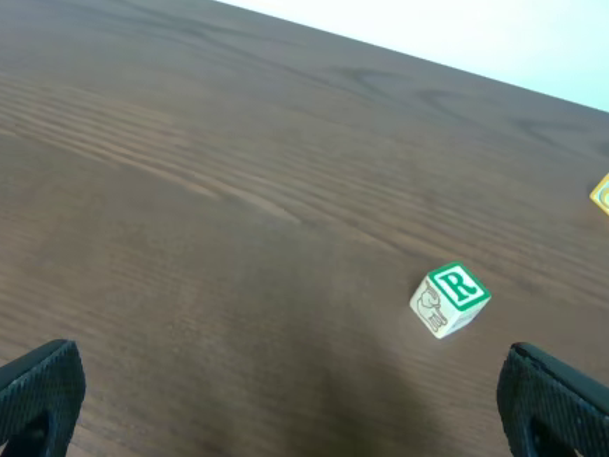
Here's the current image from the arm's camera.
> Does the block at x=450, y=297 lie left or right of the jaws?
Right
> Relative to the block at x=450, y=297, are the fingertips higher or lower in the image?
Lower
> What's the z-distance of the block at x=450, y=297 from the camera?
26.4 cm
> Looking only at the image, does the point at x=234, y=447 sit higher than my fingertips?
No
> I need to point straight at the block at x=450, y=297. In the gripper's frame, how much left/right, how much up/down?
Right: 9.5 cm / down: 9.2 cm
